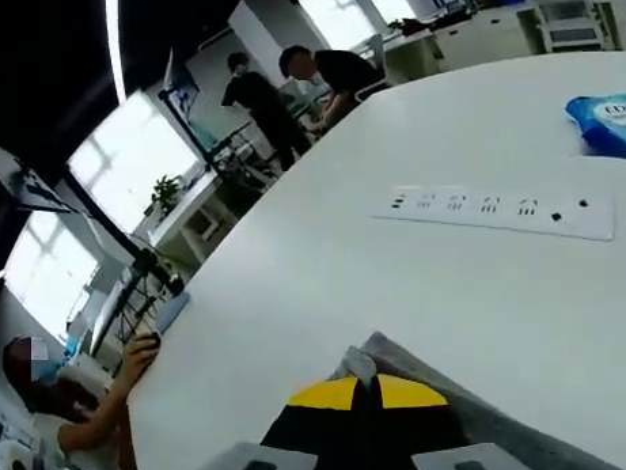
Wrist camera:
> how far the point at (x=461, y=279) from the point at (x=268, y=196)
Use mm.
597 millimetres.
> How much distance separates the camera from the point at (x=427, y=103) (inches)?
22.3 inches.
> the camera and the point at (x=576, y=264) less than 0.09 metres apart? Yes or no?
No.
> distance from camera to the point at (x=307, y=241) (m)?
0.435 metres.
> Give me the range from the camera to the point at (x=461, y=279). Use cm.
21.9 centimetres.
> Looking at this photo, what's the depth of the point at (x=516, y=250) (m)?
0.197 metres.
